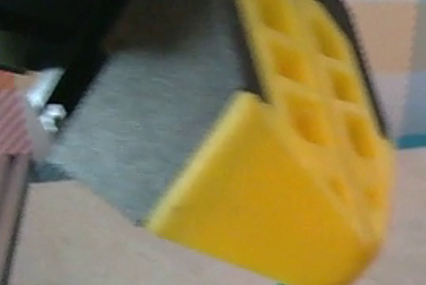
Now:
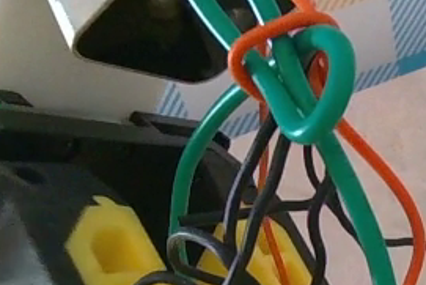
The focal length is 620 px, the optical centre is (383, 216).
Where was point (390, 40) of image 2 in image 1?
[400, 115]
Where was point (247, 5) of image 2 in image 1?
moved
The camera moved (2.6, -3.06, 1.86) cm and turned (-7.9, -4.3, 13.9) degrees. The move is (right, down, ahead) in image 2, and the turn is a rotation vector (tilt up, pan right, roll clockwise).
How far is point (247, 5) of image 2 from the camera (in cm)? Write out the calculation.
In image 1: it moved, so can't triangulate
Depth ≈ 12.4 cm
